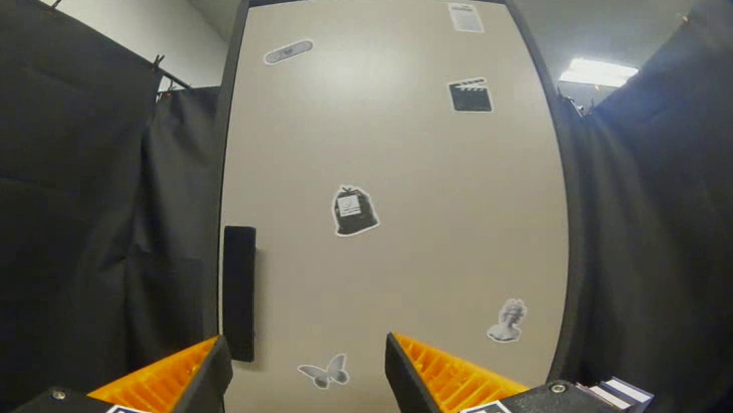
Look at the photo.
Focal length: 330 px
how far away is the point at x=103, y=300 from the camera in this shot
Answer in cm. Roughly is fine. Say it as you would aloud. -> seventy-two centimetres
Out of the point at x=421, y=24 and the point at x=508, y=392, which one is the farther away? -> the point at x=421, y=24
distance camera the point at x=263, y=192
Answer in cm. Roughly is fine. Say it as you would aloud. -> thirty centimetres
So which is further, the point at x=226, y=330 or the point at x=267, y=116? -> the point at x=267, y=116
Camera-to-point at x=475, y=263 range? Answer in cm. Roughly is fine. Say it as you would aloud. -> twenty-eight centimetres
